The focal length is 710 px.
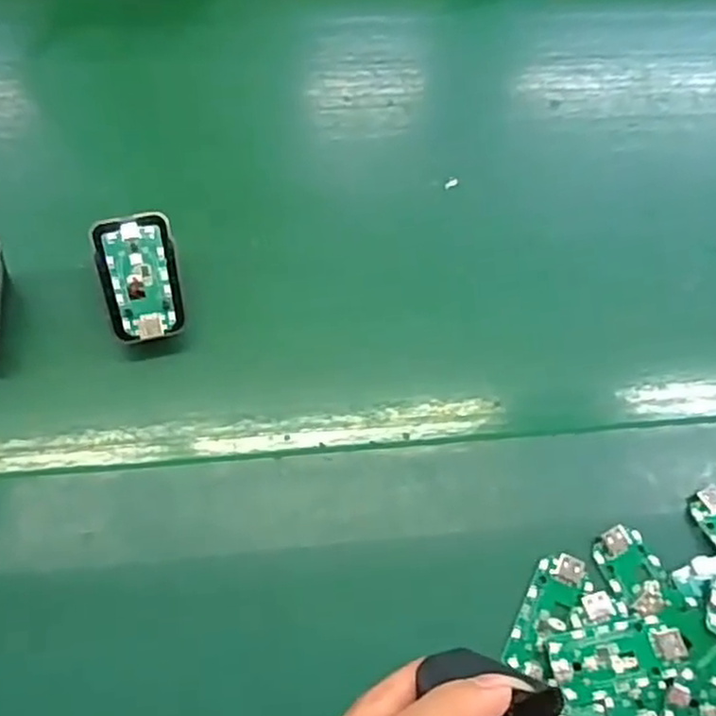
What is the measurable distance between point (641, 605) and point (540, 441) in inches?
3.78

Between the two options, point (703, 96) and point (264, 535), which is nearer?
point (264, 535)

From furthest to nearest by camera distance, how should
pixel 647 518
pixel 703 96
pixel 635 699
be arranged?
pixel 703 96, pixel 647 518, pixel 635 699

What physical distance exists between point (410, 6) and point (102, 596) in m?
0.484

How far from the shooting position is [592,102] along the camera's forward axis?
0.530m

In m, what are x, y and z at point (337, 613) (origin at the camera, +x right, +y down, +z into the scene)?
(-0.011, 0.127, 0.348)

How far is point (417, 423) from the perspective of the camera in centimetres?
40.5

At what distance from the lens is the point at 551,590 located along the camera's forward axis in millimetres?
366

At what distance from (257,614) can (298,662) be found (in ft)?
0.100

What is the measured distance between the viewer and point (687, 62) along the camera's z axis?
0.552 meters

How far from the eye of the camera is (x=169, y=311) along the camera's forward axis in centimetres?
39.4

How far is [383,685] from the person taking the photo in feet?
0.879

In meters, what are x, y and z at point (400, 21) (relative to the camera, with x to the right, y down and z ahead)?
(0.030, -0.257, 0.556)

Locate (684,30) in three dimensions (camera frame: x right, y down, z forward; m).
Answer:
(0.248, -0.250, 0.571)

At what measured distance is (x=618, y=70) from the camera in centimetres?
53.9

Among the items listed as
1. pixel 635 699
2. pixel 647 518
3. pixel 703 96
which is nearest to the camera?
pixel 635 699

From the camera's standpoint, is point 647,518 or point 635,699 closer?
point 635,699

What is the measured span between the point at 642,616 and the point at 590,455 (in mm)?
86

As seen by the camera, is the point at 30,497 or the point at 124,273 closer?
the point at 30,497

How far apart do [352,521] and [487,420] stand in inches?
4.05

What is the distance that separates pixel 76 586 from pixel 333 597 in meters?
0.128

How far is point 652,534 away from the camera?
0.385 meters

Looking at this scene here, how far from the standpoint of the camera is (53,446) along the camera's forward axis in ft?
1.219
